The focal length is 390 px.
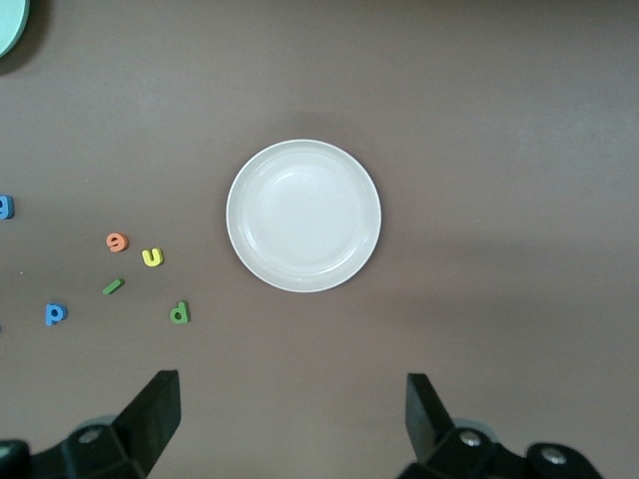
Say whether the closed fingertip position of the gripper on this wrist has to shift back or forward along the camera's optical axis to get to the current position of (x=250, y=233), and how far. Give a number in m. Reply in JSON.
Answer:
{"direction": "forward", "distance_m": 0.354}

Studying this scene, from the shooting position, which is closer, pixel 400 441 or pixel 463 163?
pixel 463 163

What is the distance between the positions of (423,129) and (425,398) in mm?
424

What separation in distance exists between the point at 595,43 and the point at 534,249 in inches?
10.25

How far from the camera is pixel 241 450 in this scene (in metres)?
0.600

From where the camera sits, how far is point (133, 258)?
0.543 m

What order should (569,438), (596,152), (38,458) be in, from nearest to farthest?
(38,458)
(596,152)
(569,438)

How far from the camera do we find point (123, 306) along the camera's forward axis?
56.0 cm

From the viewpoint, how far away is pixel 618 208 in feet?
1.642

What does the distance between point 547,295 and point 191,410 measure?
548mm

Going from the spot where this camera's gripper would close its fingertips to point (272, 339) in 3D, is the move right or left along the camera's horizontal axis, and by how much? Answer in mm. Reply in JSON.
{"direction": "left", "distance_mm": 62}

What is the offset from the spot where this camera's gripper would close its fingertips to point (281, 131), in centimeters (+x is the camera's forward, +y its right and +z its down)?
(33.5, -4.2, -20.2)

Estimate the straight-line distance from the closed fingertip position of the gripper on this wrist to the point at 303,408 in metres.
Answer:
0.459

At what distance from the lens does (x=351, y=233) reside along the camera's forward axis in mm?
516

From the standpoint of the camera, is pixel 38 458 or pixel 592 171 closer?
pixel 38 458

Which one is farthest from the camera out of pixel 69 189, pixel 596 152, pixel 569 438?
pixel 569 438

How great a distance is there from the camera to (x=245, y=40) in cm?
47.8

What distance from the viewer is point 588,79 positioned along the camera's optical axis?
0.471 m

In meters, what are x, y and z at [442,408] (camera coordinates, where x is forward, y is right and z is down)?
(0.121, 0.038, 0.053)

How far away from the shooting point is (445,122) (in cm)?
48.8

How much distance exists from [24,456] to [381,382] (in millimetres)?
514

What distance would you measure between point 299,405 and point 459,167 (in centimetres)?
41.2

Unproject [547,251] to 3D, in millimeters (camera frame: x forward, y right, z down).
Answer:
(516, 303, 15)

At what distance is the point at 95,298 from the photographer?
559 millimetres

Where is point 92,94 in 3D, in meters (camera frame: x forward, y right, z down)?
(0.499, -0.299, -0.192)

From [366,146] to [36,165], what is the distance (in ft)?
1.469
